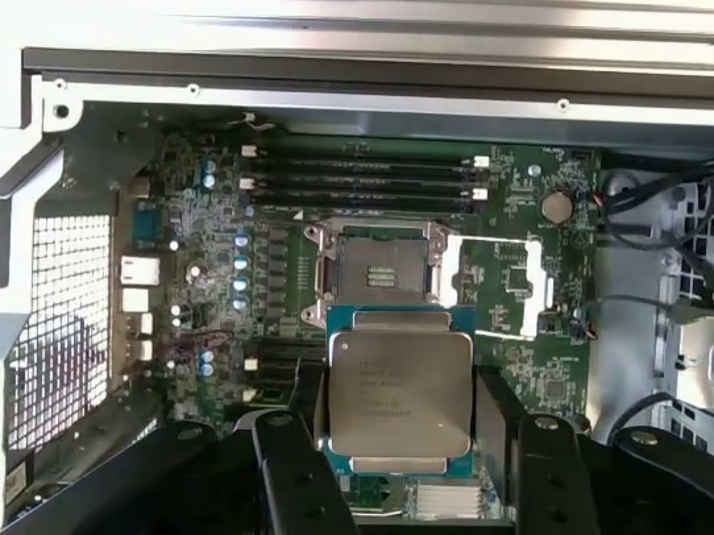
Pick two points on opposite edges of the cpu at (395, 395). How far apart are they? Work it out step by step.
True size ≈ 4.9 cm
Opposite edges: (395, 473), (397, 309)
Size in the image = √((397 − 395)² + (473 − 309)²) = 164 px
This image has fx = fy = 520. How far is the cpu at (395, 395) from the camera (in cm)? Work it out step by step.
Distance = focal length × true size ÷ size in the image = 520 × 4.9 ÷ 164 = 15.5 cm
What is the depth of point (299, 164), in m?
0.342
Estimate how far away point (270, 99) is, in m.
0.194
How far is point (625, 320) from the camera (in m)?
0.367
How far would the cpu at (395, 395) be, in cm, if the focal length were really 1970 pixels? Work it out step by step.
Distance = focal length × true size ÷ size in the image = 1970 × 4.9 ÷ 164 = 58.9 cm
